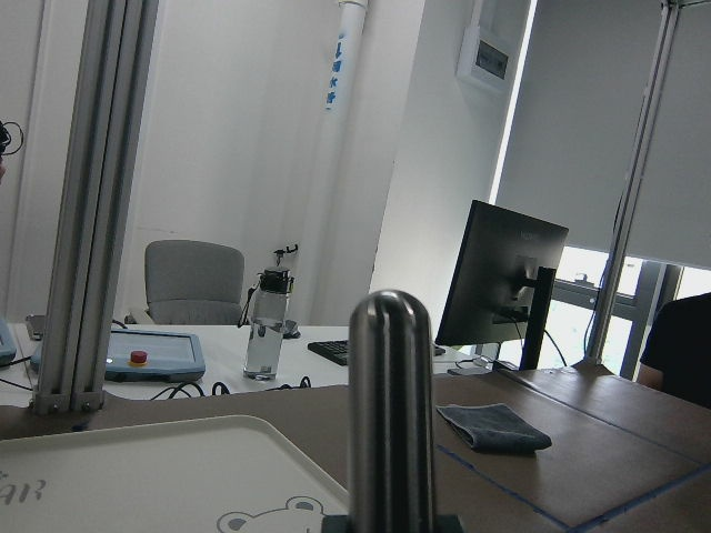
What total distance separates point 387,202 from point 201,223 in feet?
3.170

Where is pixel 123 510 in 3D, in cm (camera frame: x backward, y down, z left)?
(-42.0, 19.6, 18.9)

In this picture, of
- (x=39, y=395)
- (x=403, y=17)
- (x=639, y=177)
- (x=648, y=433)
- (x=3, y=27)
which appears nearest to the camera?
(x=39, y=395)

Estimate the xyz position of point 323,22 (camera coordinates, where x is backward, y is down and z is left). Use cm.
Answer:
(-286.5, -137.0, 17.8)

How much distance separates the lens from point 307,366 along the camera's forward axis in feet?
3.991

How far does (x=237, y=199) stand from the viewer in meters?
2.755

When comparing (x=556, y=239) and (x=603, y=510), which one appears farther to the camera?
(x=556, y=239)

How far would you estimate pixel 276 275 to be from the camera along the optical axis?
105.8 centimetres

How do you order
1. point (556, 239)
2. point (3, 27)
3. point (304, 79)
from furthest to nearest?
point (304, 79) → point (3, 27) → point (556, 239)

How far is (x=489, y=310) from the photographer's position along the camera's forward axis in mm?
1194

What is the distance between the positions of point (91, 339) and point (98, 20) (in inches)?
12.95

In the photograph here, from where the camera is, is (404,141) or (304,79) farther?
(304,79)

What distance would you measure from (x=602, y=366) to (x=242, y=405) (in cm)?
98.0

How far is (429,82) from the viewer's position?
2.489 metres

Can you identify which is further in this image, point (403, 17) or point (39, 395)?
point (403, 17)

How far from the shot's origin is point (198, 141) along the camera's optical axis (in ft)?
8.420

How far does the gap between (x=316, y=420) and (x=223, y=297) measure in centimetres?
171.7

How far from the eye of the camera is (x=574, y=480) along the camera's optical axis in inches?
25.12

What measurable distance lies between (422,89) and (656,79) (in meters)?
1.365

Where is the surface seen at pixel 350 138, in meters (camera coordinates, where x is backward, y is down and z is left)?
(-2.665, -0.678, 0.028)

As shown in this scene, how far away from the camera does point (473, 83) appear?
8.819 ft

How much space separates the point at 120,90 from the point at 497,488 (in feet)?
1.935

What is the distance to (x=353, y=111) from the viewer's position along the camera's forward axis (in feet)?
8.713
